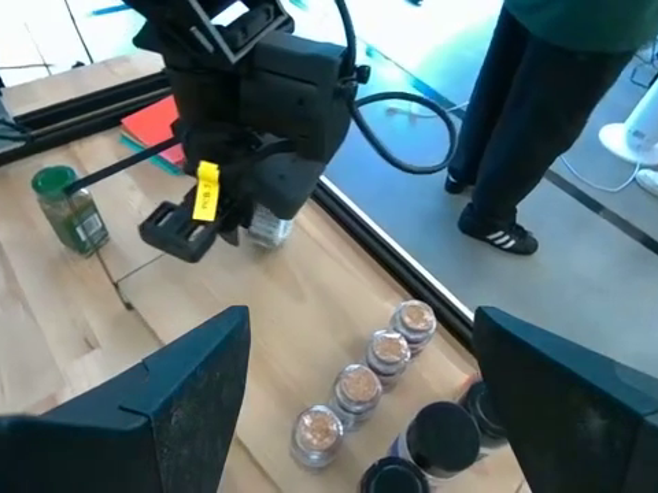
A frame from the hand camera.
The z-distance from the camera to point (178,237) is 13 in.
Measured point to point, point (215,333) and point (280,369) are 14 in apart.
The extra depth of point (244,403) over point (225,133) is 3 in.
Point (280,369) is at a depth of 16 in.
From the lens, point (147,297) is about 18 in away.
Ranking point (215,333) and point (596,411) by depth, the farther comes out as point (215,333).
